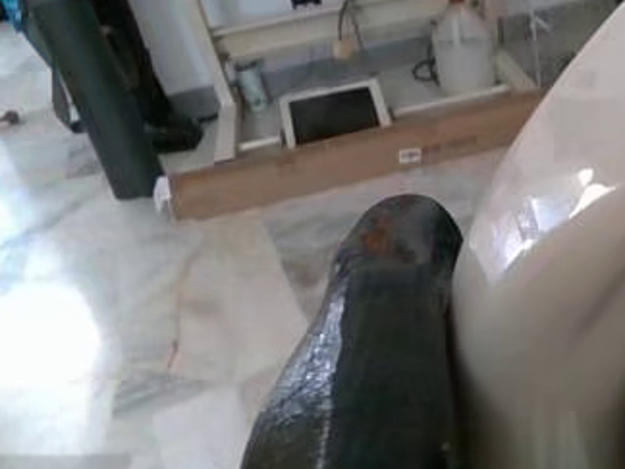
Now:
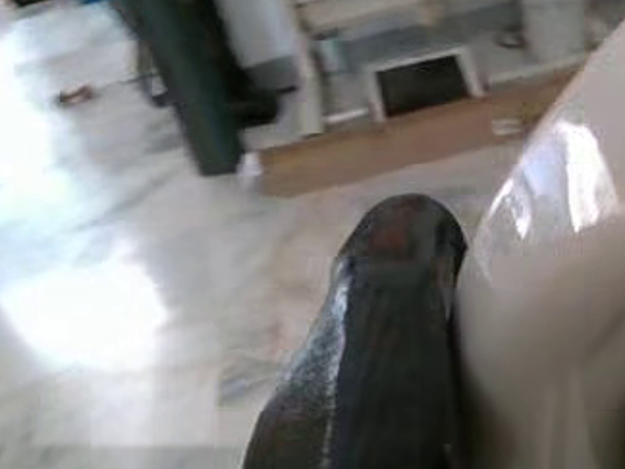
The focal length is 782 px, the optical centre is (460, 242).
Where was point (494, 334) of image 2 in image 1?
on the gripper
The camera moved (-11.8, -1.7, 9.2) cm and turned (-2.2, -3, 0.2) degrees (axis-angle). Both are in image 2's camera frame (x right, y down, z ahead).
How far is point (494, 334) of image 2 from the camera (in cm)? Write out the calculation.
In image 1: it moves with the camera, so can't triangulate
Estimated depth ≈ 6.9 cm
